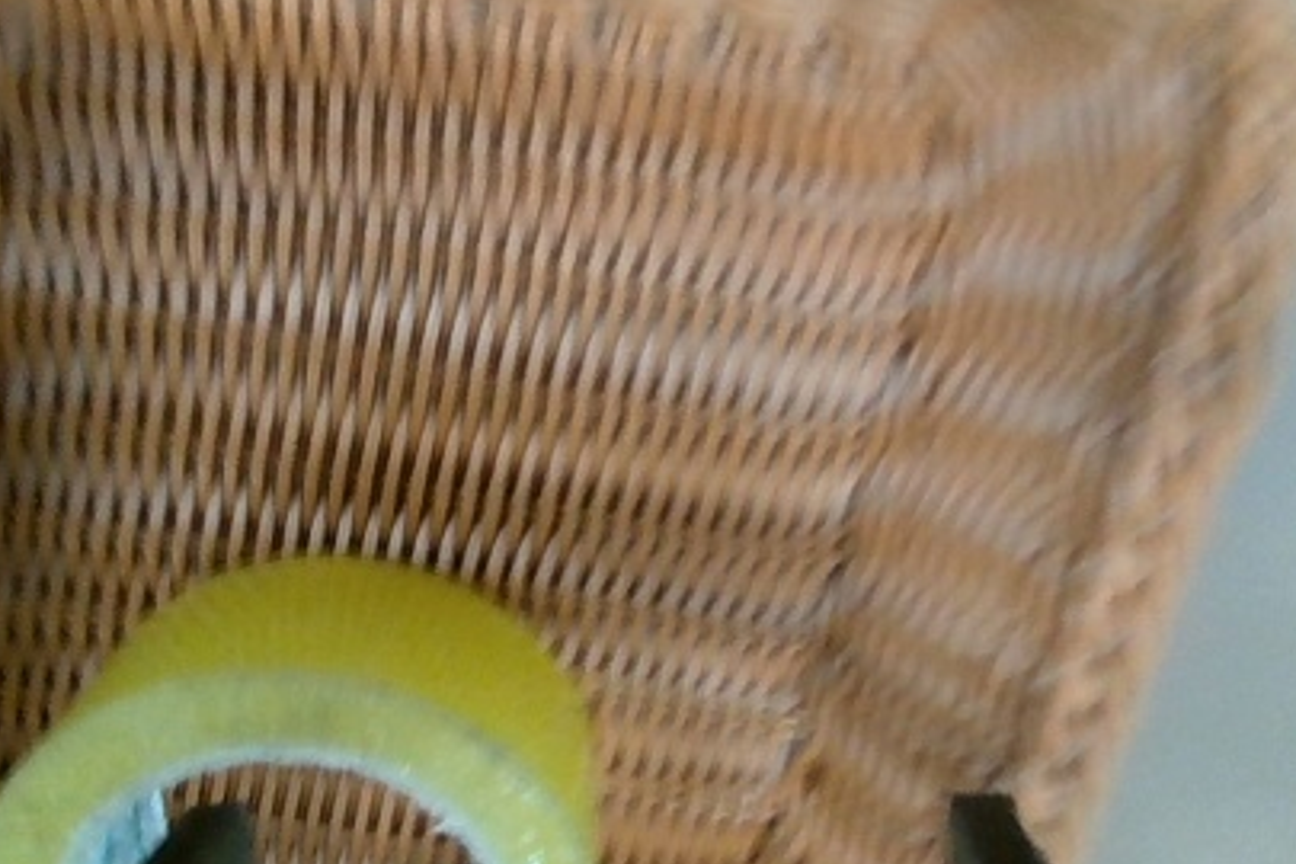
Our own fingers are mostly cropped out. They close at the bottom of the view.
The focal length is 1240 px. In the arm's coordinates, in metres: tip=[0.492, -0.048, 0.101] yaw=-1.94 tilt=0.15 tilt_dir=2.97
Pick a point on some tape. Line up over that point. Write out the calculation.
Tape: at (388, 673)
Going straight down, the gripper lands at: (611, 549)
Error right in the image: about -0.037 m
Error up in the image: about -0.002 m
Image right, in the arm's axes = (cos(yaw), sin(yaw)) = (cos(-1.94), sin(-1.94)) = (-0.361, -0.933)
Image up, in the arm's axes = (-sin(yaw), cos(yaw)) = (0.933, -0.361)
Move = error right * image right + error up * image up = -0.037 * (-0.361, -0.933) + (-0.002) * (0.933, -0.361) = (0.011, 0.035) m
New position = tip + move = (0.492, -0.048) + (0.011, 0.035) = (0.503, -0.013) m
Distance to move = sqrt(0.011^2 + 0.035^2) = 0.037 m
Lined up before moving (within 0.02 m)? 0.037 >= 0.02, so no
